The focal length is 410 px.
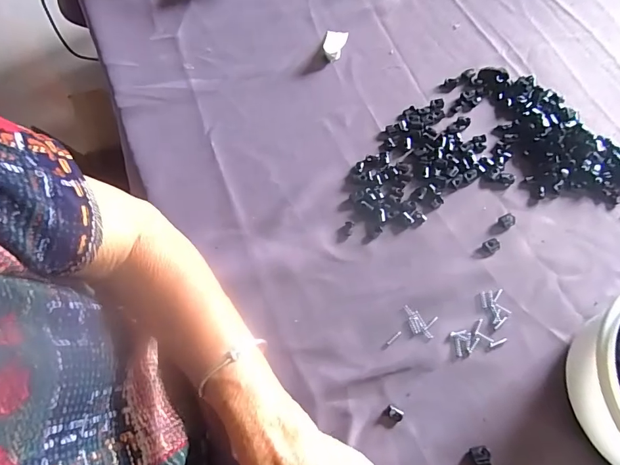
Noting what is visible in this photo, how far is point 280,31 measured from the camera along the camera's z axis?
1.746 feet

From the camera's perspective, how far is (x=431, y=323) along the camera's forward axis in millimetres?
372

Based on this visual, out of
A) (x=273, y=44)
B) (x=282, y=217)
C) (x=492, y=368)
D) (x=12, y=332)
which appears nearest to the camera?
(x=12, y=332)

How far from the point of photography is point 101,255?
261 mm

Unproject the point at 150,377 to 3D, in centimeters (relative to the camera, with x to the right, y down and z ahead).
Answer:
(-13.3, 12.1, 34.1)

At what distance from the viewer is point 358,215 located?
1.374 ft

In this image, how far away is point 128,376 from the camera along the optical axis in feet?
1.012

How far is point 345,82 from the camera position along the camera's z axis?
49.5cm

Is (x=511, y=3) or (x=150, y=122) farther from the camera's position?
(x=511, y=3)

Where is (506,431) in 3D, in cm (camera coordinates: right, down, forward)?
(16.1, 16.4, 33.6)

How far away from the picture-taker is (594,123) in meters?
0.463

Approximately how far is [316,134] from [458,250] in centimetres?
19.9

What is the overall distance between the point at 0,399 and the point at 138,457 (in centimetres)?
12.6

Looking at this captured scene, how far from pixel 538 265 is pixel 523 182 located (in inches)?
3.67

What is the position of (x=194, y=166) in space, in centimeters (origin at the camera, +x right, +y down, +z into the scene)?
(-12.6, -7.2, 44.8)

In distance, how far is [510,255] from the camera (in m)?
0.398

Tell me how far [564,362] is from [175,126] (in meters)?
0.456

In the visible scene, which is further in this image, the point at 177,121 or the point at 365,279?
the point at 177,121

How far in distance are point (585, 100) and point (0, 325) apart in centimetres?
58.3

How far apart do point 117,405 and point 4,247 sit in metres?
0.138

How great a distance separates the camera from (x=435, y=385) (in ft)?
1.152

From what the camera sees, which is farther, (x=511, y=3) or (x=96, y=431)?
(x=511, y=3)

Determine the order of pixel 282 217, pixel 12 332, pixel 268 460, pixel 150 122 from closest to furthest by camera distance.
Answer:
pixel 12 332 → pixel 268 460 → pixel 282 217 → pixel 150 122
